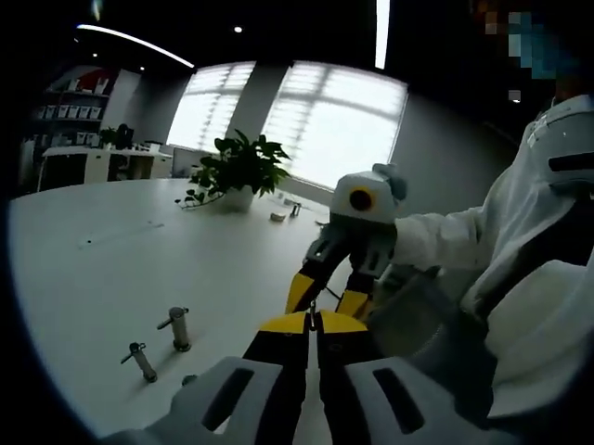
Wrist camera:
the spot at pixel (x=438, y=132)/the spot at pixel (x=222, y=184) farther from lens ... The spot at pixel (x=438, y=132).
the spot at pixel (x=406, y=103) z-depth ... 2.0 m.
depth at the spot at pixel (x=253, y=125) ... 2.5 m.
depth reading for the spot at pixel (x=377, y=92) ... 2.1 m.
